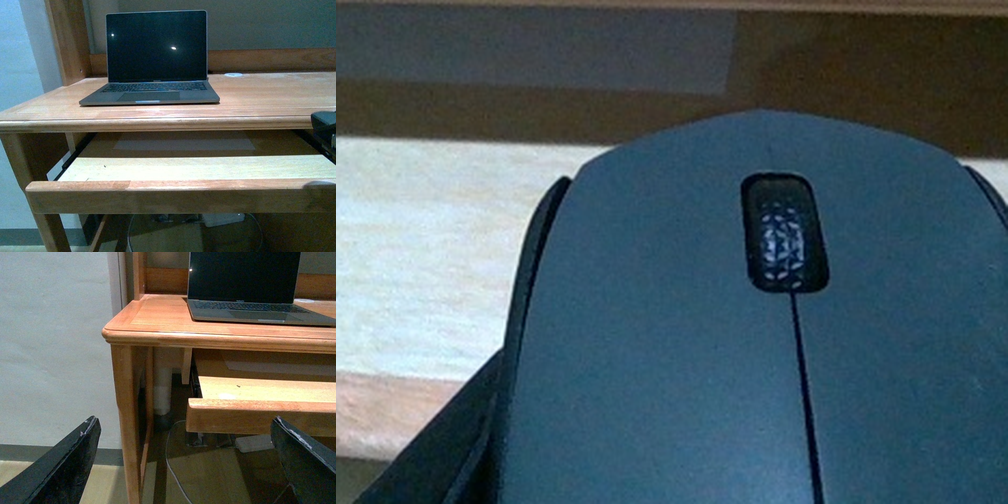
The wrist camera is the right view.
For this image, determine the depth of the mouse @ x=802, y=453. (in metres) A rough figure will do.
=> 0.08 m
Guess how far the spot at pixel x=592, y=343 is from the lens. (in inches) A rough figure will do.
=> 3 in
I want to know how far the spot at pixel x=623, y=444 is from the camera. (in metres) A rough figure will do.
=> 0.08 m
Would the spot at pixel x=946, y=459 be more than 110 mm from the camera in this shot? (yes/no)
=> No
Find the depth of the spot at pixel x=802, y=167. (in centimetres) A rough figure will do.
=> 10 cm
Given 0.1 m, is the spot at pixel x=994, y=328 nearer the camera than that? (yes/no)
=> Yes
